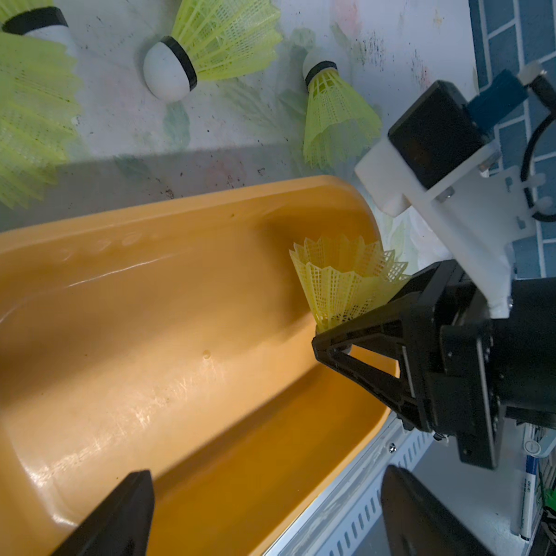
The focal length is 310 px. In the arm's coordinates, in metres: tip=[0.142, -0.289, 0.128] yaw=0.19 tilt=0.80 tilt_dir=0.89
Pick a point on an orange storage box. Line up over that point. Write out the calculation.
Orange storage box: pixel (98, 348)
Spot straight below the gripper: (148, 387)
Offset right in the picture ≈ -0.026 m
Offset up in the picture ≈ 0.024 m
Picture right, in the arm's axes = (cos(yaw), sin(yaw)) = (cos(0.19), sin(0.19)) = (0.982, 0.189)
Picture up, in the arm's axes = (-sin(yaw), cos(yaw)) = (-0.189, 0.982)
Move = offset right × picture right + offset up × picture up = -0.026 × (0.982, 0.189) + 0.024 × (-0.189, 0.982) = (-0.030, 0.019) m
New position = tip + move = (0.142, -0.289) + (-0.030, 0.019) = (0.112, -0.270) m
Distance to move = √((-0.030)² + 0.019²) = 0.036 m
Lined up to begin with (within 0.02 m)? 0.036 ≥ 0.02, so no
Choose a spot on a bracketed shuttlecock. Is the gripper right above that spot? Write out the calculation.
Bracketed shuttlecock: pixel (352, 276)
Spot straight below the gripper: (148, 387)
Offset right in the picture ≈ 0.108 m
Offset up in the picture ≈ 0.062 m
Picture right, in the arm's axes = (cos(yaw), sin(yaw)) = (cos(0.19), sin(0.19)) = (0.982, 0.189)
Picture up, in the arm's axes = (-sin(yaw), cos(yaw)) = (-0.189, 0.982)
Move = offset right × picture right + offset up × picture up = 0.108 × (0.982, 0.189) + 0.062 × (-0.189, 0.982) = (0.094, 0.081) m
New position = tip + move = (0.142, -0.289) + (0.094, 0.081) = (0.236, -0.208) m
Distance to move = √(0.094² + 0.081²) = 0.124 m
Lined up (within 0.02 m)? 0.124 ≥ 0.02, so no
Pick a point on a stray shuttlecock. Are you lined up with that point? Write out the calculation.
Stray shuttlecock: pixel (327, 135)
Spot straight below the gripper: (148, 387)
Offset right in the picture ≈ 0.122 m
Offset up in the picture ≈ 0.165 m
Picture right, in the arm's axes = (cos(yaw), sin(yaw)) = (cos(0.19), sin(0.19)) = (0.982, 0.189)
Picture up, in the arm's axes = (-sin(yaw), cos(yaw)) = (-0.189, 0.982)
Move = offset right × picture right + offset up × picture up = 0.122 × (0.982, 0.189) + 0.165 × (-0.189, 0.982) = (0.089, 0.185) m
New position = tip + move = (0.142, -0.289) + (0.089, 0.185) = (0.231, -0.104) m
Distance to move = √(0.089² + 0.185²) = 0.205 m
Lined up (within 0.02 m)? 0.205 ≥ 0.02, so no
